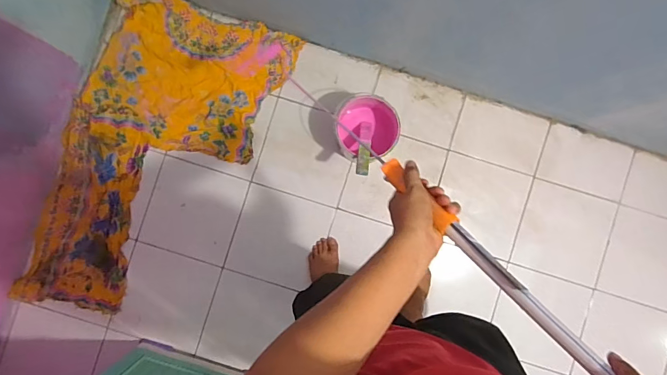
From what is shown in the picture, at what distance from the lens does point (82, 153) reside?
127.6 cm

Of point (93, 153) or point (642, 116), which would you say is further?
point (93, 153)

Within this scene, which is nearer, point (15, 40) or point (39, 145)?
point (15, 40)

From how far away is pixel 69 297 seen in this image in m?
1.257

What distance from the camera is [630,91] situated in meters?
1.110

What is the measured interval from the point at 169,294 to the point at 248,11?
0.938 meters

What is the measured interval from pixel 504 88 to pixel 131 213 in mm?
1258

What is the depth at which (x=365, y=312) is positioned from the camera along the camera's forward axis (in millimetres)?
403

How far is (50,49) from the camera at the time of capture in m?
1.122

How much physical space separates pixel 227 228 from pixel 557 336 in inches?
40.82

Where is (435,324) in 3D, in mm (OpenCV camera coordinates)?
(234, 314, 915)

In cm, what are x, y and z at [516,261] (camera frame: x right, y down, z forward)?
(57.9, 23.5, 126.3)

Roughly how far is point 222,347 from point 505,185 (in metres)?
1.028

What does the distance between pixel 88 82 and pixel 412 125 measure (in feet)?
3.444

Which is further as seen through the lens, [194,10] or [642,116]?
[194,10]

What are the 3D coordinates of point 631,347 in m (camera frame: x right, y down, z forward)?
(0.940, 0.504, 1.262)

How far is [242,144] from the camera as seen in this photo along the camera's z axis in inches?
50.34

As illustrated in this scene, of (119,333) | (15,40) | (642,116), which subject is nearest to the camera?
(15,40)

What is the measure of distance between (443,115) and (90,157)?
3.757 ft

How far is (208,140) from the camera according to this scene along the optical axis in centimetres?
128.0

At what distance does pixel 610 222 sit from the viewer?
126.5 cm

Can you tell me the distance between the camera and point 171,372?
111.4 cm

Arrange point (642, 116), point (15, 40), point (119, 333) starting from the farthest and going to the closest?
point (119, 333) → point (642, 116) → point (15, 40)
